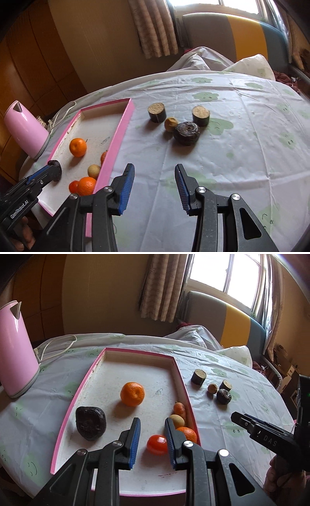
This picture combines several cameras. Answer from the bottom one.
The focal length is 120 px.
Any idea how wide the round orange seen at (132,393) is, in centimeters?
3.9 cm
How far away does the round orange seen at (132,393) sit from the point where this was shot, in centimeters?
18.4 cm
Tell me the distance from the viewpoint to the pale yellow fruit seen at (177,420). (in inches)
6.8 in
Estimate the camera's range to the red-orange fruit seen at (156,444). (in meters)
0.140 m
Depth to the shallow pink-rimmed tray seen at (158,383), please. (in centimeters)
26.1 cm
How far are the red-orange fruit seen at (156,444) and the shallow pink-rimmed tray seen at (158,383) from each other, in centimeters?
14.7 cm
